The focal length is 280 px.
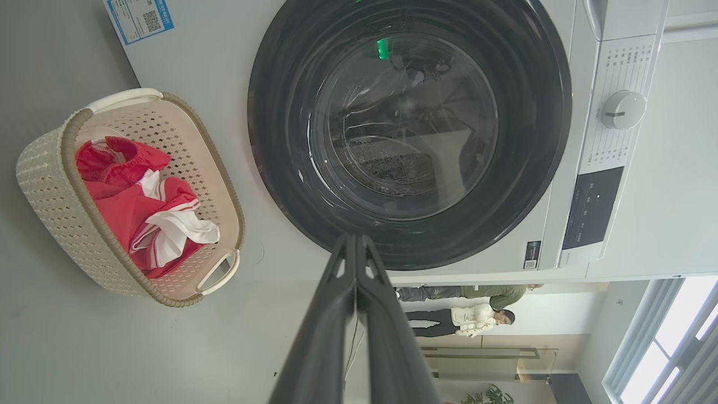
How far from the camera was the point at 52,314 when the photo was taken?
0.34m

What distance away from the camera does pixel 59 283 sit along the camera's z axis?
1.147ft

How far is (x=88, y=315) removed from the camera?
0.38 metres
